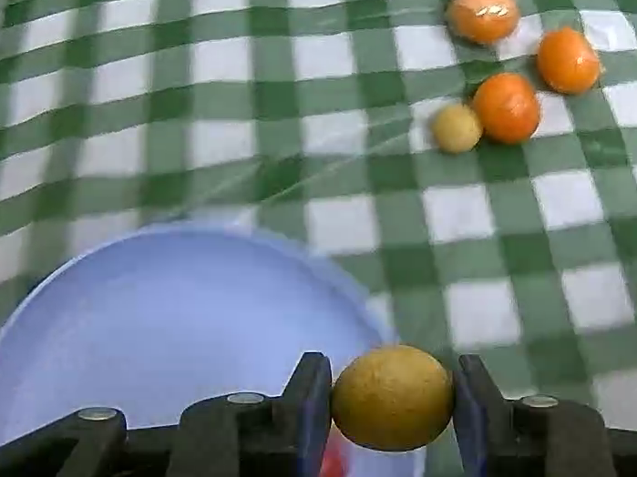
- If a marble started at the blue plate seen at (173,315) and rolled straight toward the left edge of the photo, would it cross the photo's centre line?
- no
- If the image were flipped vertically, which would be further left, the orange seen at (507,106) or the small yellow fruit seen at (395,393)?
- the small yellow fruit
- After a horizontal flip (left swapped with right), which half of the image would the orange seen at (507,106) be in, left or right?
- left
